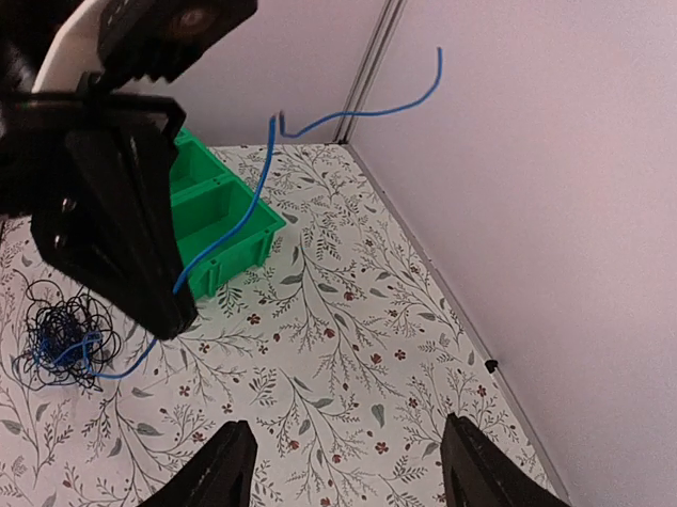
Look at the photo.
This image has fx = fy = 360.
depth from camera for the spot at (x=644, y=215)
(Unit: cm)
32.8 centimeters
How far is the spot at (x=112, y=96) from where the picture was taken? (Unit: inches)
4.9 inches
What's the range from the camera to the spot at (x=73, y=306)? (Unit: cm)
38.9 centimeters
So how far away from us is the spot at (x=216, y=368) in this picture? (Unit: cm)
41.3 centimeters
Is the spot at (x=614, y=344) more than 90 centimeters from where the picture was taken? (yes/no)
no
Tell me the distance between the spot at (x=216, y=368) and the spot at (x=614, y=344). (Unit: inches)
20.3 inches
